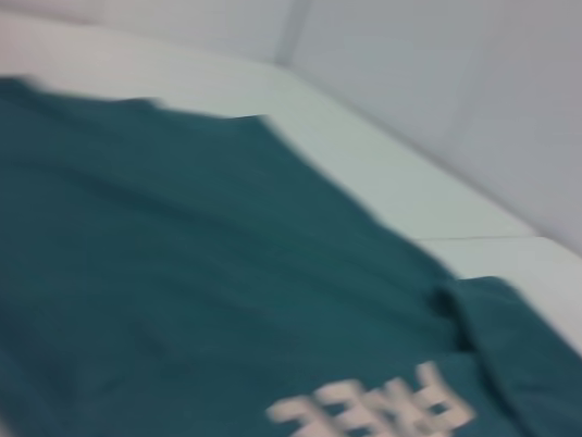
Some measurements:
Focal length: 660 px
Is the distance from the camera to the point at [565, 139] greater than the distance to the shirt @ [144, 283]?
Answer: yep
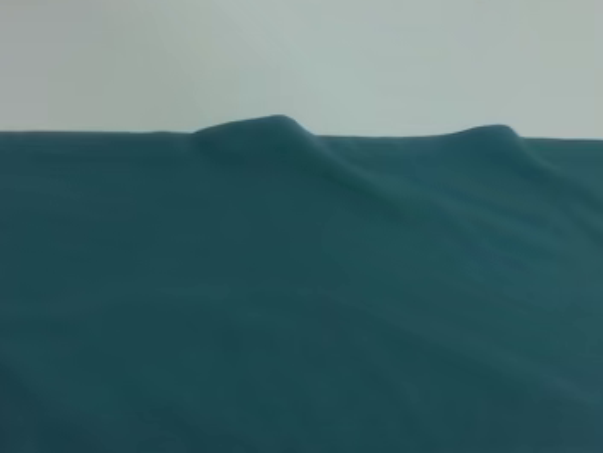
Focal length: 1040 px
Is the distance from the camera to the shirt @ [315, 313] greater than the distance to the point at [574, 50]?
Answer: nope
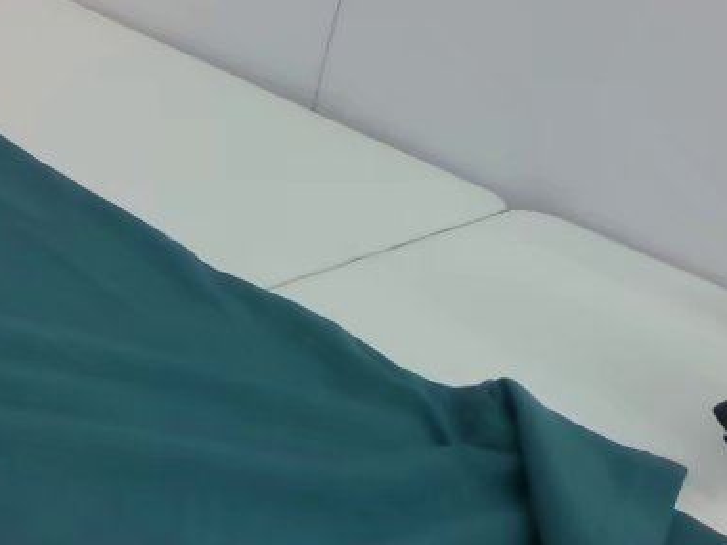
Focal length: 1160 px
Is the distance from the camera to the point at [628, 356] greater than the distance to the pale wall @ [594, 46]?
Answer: nope
